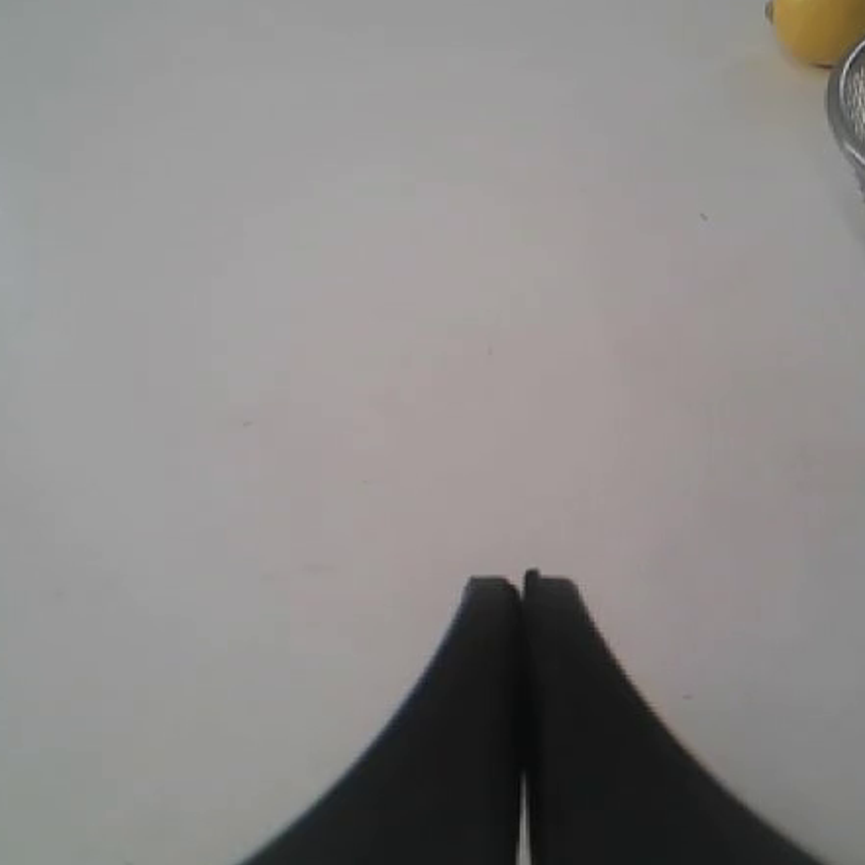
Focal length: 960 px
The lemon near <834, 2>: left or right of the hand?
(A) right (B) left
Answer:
(A) right
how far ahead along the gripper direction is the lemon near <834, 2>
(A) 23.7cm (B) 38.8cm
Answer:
(B) 38.8cm
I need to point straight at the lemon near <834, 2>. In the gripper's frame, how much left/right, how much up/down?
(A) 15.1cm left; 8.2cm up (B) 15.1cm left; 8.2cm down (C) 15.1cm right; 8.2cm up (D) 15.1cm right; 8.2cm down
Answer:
(C) 15.1cm right; 8.2cm up
